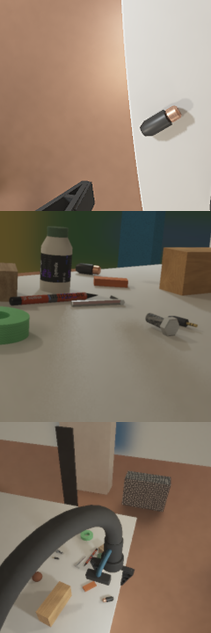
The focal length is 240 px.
The camera is separated from the point at x=171, y=141 by 0.261 meters.
Seen from the camera, the plug @ x=160, y=121 lies at a depth of 0.239 meters.
The camera is separated from the point at x=172, y=61 by 0.238 meters.
